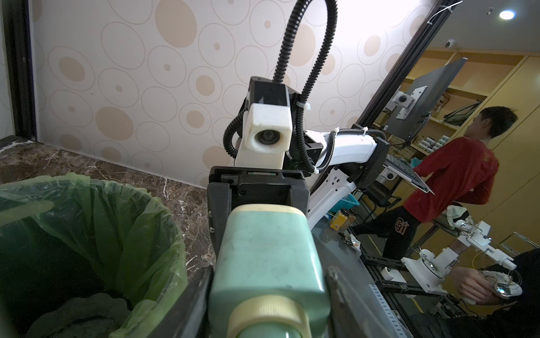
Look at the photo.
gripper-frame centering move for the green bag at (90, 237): left 25 cm, down 11 cm
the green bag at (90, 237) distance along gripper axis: 13 cm
